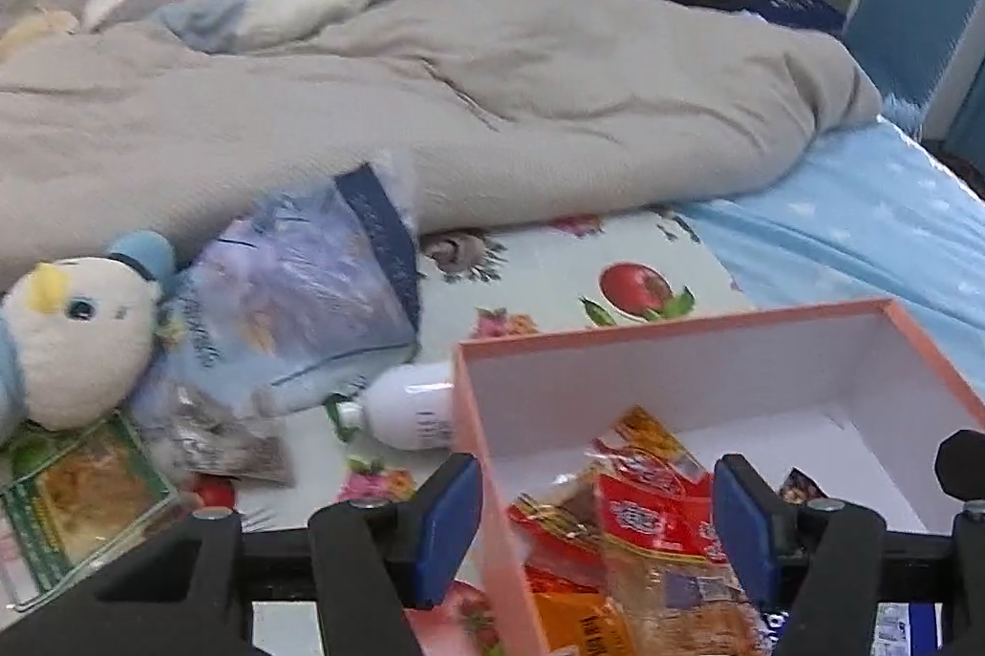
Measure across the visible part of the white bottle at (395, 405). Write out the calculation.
True span ≈ 5.6 cm
Edges: (395, 368), (395, 451)
Span in pixels = 451 - 368 = 83 px
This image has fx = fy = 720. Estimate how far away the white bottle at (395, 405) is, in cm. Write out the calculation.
Distance = focal length · true span / span in pixels = 720 · 5.6 / 83 = 48.6 cm
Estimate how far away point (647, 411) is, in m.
0.51
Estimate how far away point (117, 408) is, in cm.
42.4
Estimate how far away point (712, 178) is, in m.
0.77
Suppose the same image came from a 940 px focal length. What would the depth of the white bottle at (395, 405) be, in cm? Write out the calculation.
Distance = focal length · true span / span in pixels = 940 · 5.6 / 83 = 63.4 cm
